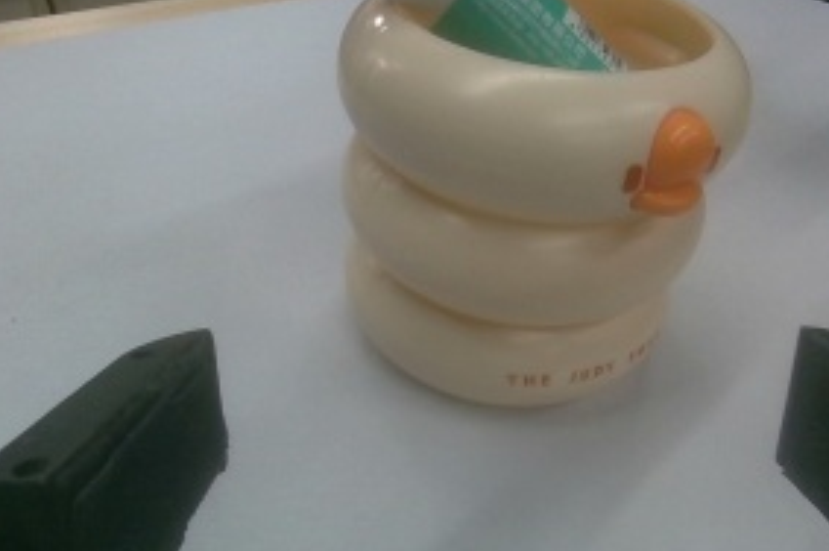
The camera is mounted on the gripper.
[request] real length of the small orange beak? I need it in inches. Reply in plain English.
[reply] The estimated length of the small orange beak is 0.8 inches.
